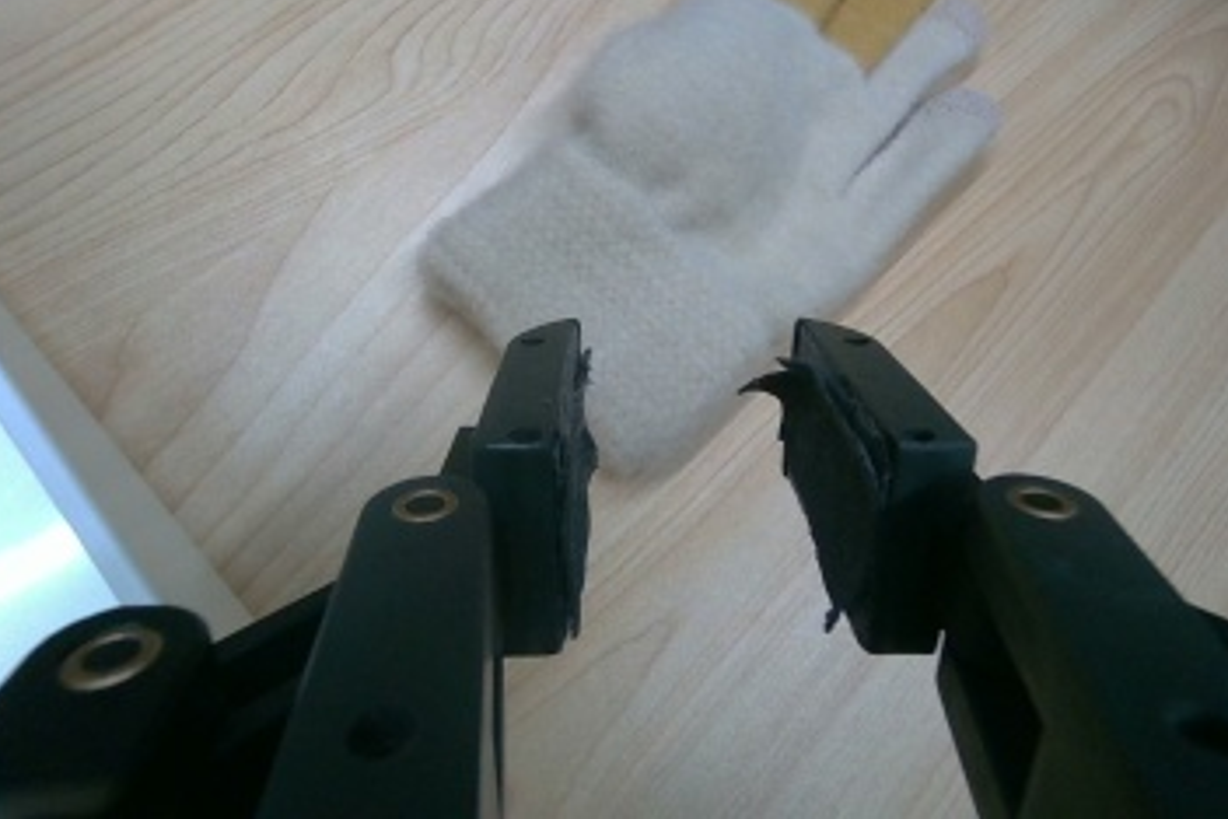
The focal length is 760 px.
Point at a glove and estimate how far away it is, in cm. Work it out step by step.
Pixel: (694, 222)
Edge pixels: (604, 49), (846, 297)
Span in pixels = √((846 − 604)² + (297 − 49)²) = 347 px
Physical span ≈ 8.8 cm
Depth = focal length × physical span / span in pixels = 760 × 8.8 / 347 = 19.3 cm
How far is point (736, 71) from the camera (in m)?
0.192
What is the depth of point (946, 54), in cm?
23.5
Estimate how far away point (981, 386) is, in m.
0.209
